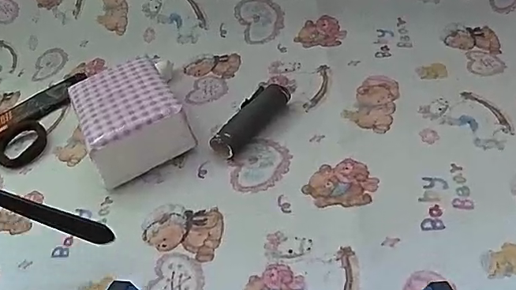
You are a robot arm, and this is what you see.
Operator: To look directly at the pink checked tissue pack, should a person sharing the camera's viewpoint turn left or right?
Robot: Left
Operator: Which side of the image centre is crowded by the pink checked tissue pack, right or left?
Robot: Left
